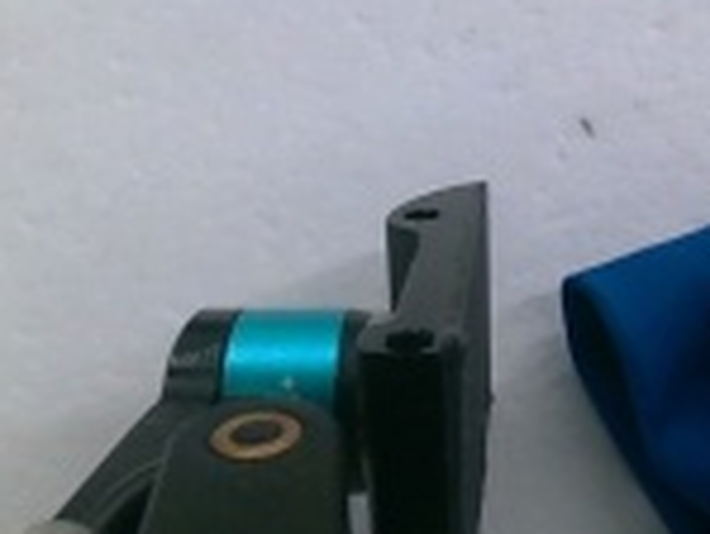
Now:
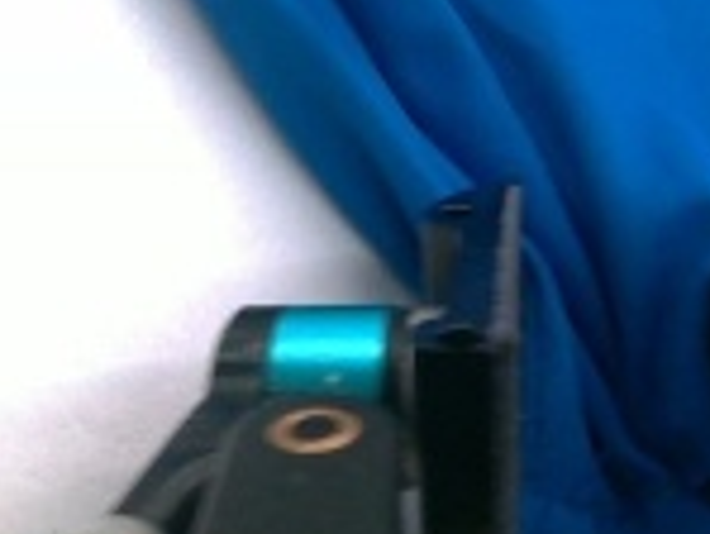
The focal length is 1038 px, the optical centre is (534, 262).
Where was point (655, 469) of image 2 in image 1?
moved
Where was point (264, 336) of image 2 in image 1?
on the gripper
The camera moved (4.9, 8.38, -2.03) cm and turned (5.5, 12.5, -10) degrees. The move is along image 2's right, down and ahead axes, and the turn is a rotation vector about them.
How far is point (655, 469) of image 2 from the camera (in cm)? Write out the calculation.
In image 1: it moved, so can't triangulate
Depth by eye ~ 9.9 cm
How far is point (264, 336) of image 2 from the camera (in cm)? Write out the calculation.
In image 1: it moves with the camera, so can't triangulate
Depth by eye ~ 8.2 cm
